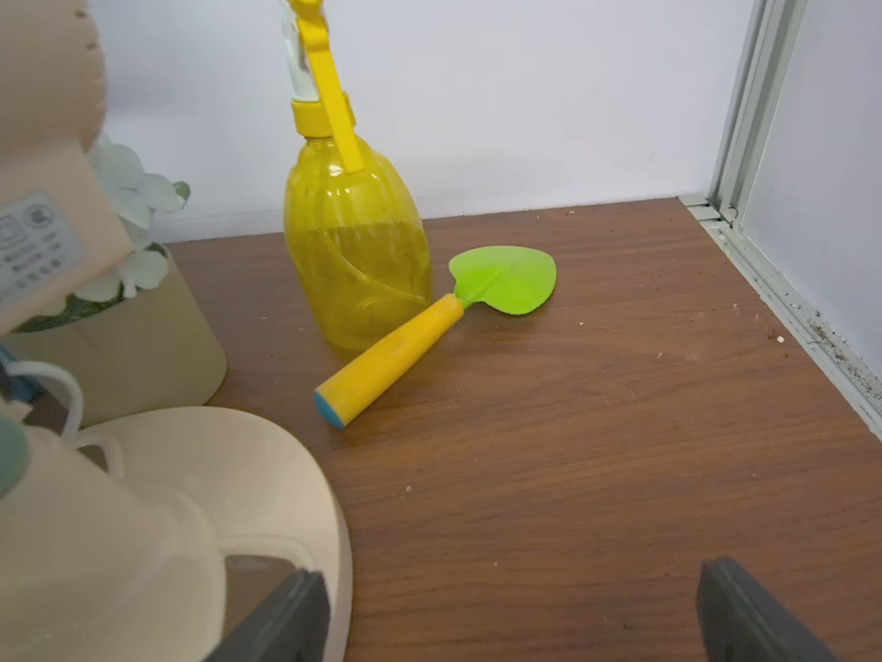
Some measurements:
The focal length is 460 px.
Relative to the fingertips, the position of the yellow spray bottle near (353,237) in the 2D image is higher.
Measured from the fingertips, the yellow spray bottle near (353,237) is 21 cm away.
